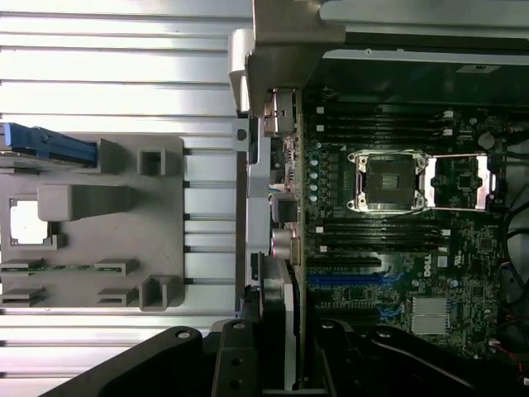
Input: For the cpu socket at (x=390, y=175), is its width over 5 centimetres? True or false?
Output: true
